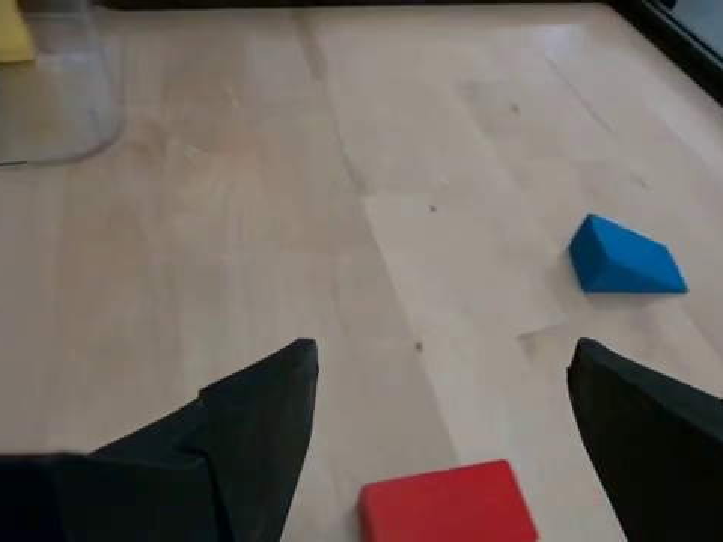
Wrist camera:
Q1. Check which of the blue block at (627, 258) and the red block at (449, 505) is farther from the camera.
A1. The blue block.

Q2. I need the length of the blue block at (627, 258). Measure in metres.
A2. About 0.053 m.

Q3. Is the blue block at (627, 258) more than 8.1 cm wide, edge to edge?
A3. No.

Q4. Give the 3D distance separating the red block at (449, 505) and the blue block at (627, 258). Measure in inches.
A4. About 5.6 in.

